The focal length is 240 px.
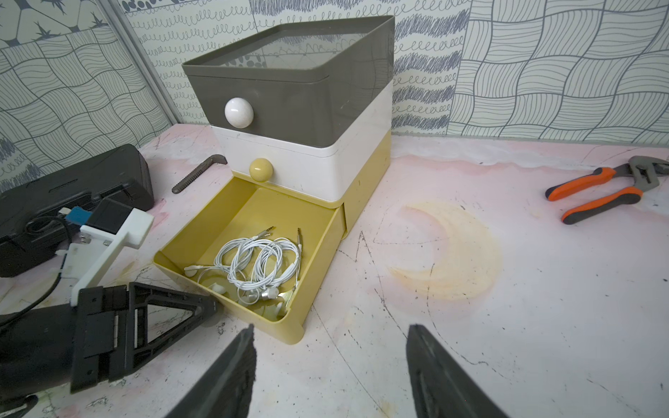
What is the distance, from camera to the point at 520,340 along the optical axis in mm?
239

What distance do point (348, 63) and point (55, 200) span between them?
1.751 feet

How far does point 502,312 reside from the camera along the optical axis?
0.258 metres

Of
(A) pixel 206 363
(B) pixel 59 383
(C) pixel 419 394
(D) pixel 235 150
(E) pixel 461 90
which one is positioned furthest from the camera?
(E) pixel 461 90

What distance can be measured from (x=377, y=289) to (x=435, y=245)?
3.89 inches

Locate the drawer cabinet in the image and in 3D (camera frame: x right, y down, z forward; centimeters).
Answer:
(298, 105), at (-3.3, -9.0, 21.9)

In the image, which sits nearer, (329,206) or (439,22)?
(329,206)

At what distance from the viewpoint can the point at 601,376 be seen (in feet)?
0.703

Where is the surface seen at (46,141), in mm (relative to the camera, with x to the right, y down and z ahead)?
(-639, -138, 512)

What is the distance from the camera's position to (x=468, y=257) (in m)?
0.305

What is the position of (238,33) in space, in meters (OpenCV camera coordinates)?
(-0.218, -0.371, 0.527)

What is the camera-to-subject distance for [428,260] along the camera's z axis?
0.309 meters

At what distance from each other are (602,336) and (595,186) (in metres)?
0.224

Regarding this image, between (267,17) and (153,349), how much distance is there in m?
0.560

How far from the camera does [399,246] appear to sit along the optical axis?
0.329 m

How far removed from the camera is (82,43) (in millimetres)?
541

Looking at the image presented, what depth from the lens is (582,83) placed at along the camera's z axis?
0.400 m

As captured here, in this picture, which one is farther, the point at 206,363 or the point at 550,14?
the point at 550,14
